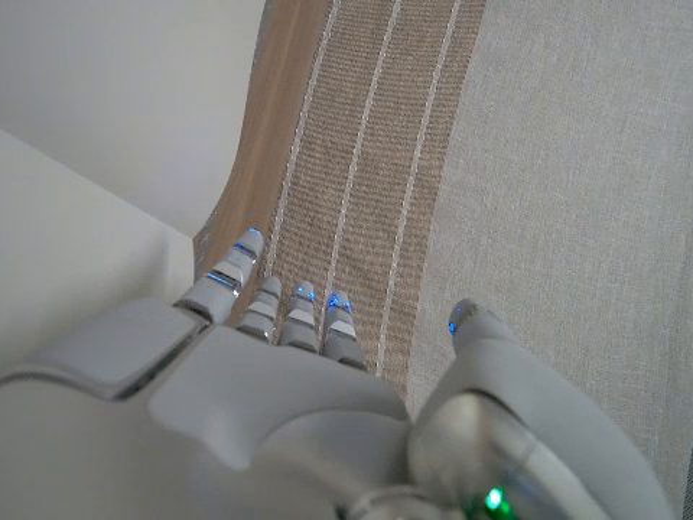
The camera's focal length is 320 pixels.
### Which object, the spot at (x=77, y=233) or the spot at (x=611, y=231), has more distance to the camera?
The spot at (x=611, y=231).

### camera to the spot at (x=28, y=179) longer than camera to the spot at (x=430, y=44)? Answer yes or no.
No.

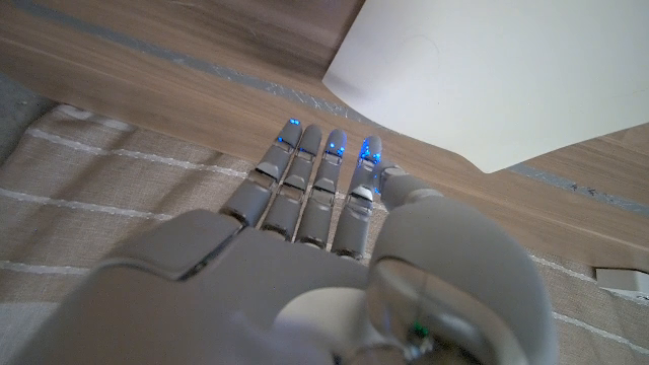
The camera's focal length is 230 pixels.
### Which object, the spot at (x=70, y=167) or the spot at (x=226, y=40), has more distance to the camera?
The spot at (x=70, y=167).

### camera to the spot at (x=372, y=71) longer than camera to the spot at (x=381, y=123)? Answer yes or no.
No.

